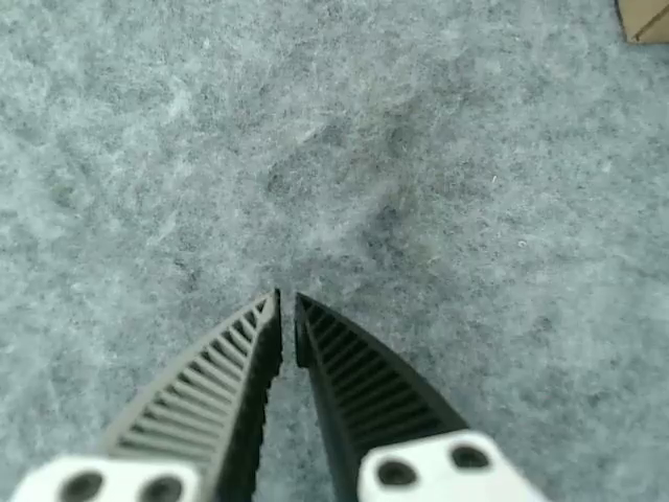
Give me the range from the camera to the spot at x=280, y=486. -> About 14.0 centimetres from the camera.
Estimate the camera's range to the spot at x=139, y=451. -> Close to 8.2 centimetres.
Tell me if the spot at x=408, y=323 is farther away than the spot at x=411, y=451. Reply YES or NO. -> YES
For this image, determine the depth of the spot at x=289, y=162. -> About 16.0 centimetres from the camera.
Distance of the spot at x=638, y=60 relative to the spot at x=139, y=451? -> About 20.5 centimetres, straight-line.
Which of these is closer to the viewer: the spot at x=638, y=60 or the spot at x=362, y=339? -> The spot at x=362, y=339, by the look of it.
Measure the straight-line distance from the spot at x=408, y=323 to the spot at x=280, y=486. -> Roughly 6.2 centimetres in a straight line.
